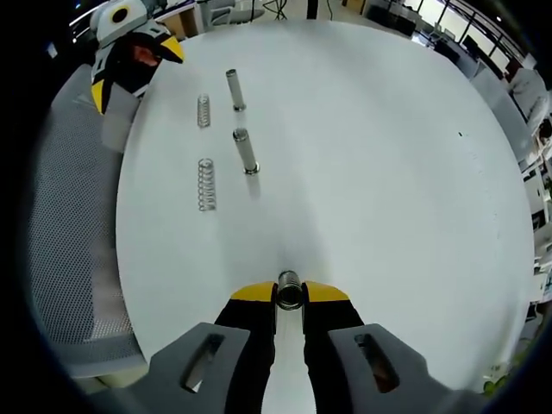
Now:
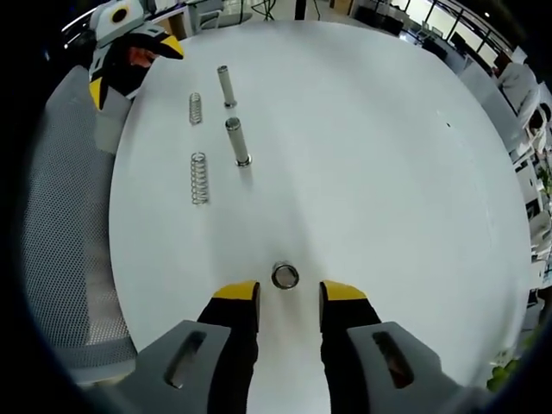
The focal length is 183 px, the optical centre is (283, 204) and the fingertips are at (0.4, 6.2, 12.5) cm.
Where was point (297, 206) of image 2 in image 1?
[306, 214]
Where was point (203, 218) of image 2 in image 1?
[210, 224]
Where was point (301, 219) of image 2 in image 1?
[309, 226]
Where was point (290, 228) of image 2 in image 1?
[298, 234]
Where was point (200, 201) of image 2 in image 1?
[207, 208]
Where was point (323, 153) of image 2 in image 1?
[332, 161]
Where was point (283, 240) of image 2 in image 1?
[292, 246]
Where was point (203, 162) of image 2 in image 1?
[210, 168]
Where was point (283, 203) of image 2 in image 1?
[291, 211]
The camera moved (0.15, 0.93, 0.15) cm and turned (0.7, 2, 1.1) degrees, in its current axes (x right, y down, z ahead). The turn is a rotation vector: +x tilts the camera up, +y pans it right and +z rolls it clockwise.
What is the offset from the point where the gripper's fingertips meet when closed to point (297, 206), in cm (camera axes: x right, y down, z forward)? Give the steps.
Match in image 1: (306, 214)
Lens distortion: small
With the camera's turn undone = (306, 214) rotated by (-0.7, -2, -1.1) degrees = (300, 216)
Shift in y = 216 - 206 = 10 px
Pixels from centre = 216 - 204 = 12 px
Depth = (focal length · move down - pixels from centre · move ahead) / shift = (183 · 0.93 - 12 · 0.15) / 10 = (170.19 - 1.8) / 10 = 168.39 / 10 = 16.8 cm
Right of the camera = (x - centre x) · depth / focal length = (297 - 283) · 16.8 / 183 = 1.3 cm
Down from the camera = (y - centre y) · depth / focal length = (206 - 204) · 16.8 / 183 = 0.2 cm
Offset = (right, down, depth) - fingertips = (1.3, 0.2, 16.8) - (0.4, 6.2, 12.5) = (0.9, -6.0, 4.3) cm
If I closed now, would that point be between the fingertips? no
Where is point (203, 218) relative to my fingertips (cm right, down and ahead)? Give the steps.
Match in image 1: (210, 224)
Lens distortion: small
With the camera's turn undone = (210, 224) rotated by (-0.7, -2, -1.1) degrees = (203, 228)
Shift in y = 228 - 218 = 10 px
Pixels from centre = 228 - 204 = 24 px
Depth = (focal length · move down - pixels from centre · move ahead) / shift = (183 · 0.93 - 24 · 0.15) / 10 = (170.19 - 3.6) / 10 = 166.59 / 10 = 16.7 cm
Right of the camera ≈ -7.8 cm
Down from the camera ≈ 1.4 cm
Offset = (right, down, depth) - fingertips = (-7.8, 1.4, 16.7) - (0.4, 6.2, 12.5) = (-8.2, -4.8, 4.2) cm
If I closed now, would that point be between the fingertips? no
